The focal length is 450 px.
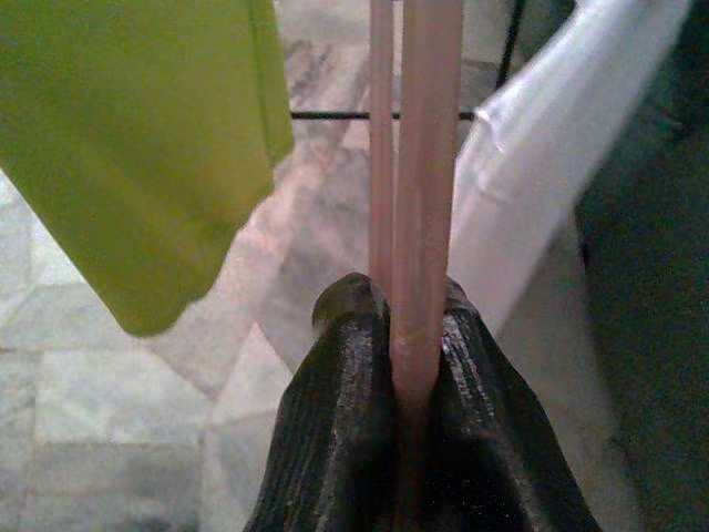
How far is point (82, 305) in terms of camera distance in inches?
31.91

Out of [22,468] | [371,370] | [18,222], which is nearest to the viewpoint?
[371,370]

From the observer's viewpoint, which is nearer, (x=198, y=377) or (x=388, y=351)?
(x=388, y=351)

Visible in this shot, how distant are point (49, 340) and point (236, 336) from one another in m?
0.322

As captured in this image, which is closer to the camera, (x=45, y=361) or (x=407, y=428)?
(x=407, y=428)

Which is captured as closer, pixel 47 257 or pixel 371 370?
pixel 371 370

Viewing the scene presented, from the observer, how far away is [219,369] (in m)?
0.766

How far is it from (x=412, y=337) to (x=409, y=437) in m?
0.014

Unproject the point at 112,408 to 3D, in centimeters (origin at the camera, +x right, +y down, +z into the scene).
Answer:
(-39.4, 24.4, 73.6)

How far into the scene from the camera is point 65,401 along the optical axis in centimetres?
74.0

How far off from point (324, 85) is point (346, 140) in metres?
0.166

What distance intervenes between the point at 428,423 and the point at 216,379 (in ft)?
2.484

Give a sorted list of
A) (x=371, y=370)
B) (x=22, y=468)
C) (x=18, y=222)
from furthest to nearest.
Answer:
(x=18, y=222) → (x=22, y=468) → (x=371, y=370)

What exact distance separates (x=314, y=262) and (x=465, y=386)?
799 millimetres

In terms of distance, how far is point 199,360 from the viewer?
0.771 metres

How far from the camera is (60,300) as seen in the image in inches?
32.01

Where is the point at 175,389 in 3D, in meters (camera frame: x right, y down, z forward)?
(-0.296, 0.217, 0.750)

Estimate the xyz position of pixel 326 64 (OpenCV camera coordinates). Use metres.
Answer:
(-0.066, -0.458, 1.071)

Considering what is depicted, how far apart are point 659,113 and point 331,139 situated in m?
0.607

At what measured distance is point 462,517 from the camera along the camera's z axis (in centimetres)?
5.8

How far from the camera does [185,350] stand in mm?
779

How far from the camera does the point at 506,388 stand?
6.1cm

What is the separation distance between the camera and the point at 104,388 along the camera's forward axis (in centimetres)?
75.0
